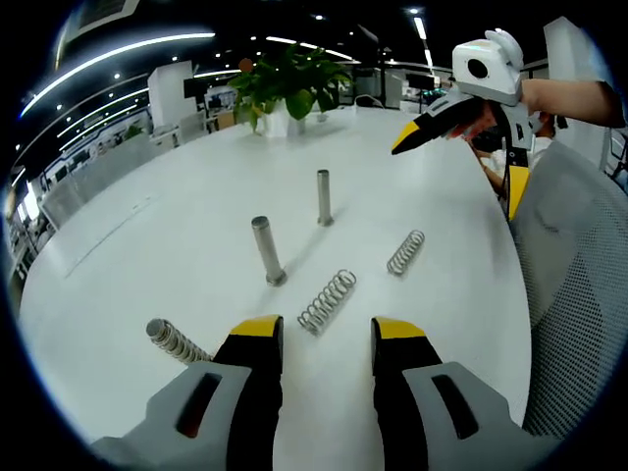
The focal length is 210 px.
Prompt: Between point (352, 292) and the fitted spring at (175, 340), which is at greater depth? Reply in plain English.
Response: The more distant is point (352, 292).

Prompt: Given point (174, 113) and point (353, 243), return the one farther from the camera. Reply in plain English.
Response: Point (174, 113) is more distant.

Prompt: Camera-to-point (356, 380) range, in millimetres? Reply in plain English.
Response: I'd estimate 100 millimetres.

